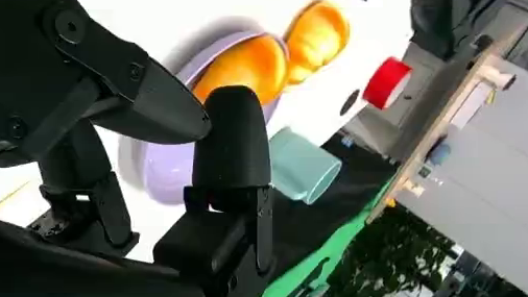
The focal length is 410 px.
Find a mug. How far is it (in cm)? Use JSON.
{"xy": [305, 169], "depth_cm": 56.2}
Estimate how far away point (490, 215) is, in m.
2.228
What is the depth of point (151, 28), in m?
0.278
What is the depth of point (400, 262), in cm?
395.6
